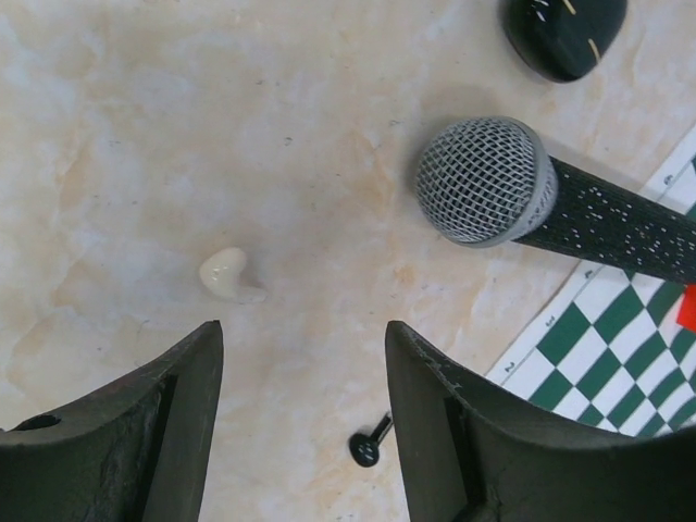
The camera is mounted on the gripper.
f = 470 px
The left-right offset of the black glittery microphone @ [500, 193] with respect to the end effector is 6.9 cm to the right.
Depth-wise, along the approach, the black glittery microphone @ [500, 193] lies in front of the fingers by 4.5 cm.
